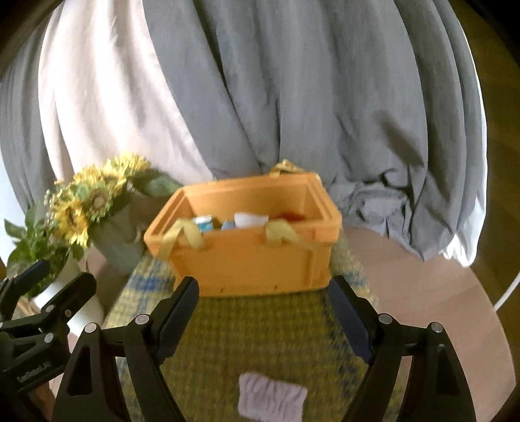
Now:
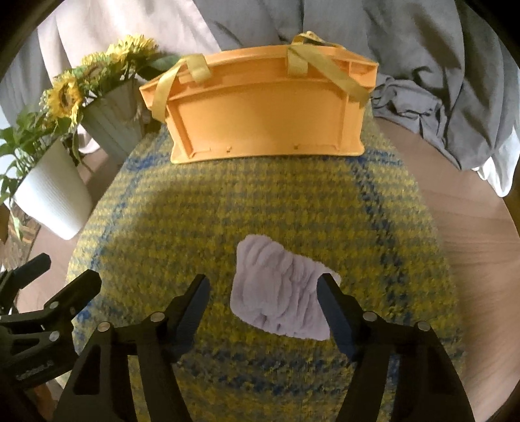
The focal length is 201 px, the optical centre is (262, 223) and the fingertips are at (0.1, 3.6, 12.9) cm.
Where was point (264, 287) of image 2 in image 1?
[258, 404]
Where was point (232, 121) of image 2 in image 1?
[223, 271]
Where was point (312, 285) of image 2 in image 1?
[287, 398]
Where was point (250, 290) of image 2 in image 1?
[250, 405]
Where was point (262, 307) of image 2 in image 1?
[258, 413]
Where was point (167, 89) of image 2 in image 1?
[169, 249]
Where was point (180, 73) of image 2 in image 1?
[179, 238]
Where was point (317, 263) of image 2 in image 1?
[290, 385]
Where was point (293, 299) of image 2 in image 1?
[276, 407]
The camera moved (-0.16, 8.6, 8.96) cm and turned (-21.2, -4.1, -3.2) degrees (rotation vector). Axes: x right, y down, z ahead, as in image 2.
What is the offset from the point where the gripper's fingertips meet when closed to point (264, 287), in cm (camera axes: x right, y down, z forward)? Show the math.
Match in image 1: (258, 404)
Lens distortion: too large to triangulate
Depth ≈ 11.2 cm
Right of the camera ≈ 0.1 cm
Down from the camera ≈ 3.8 cm
From the fingertips = (right, down, depth) - fingertips = (0.1, 3.8, 11.2) - (0.1, 3.6, 12.9) = (0.0, 0.2, -1.7) cm
Between the fingers? yes
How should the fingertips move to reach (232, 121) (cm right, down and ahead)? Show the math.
Match in image 1: (223, 271)
Lens distortion: too large to triangulate
Depth ≈ 23.2 cm
Right of the camera ≈ -3.9 cm
Down from the camera ≈ -13.0 cm
From the fingertips = (right, down, depth) - fingertips = (-3.9, -13.0, 23.2) - (0.1, 3.6, 12.9) = (-4.0, -16.6, 10.3) cm
Between the fingers? no
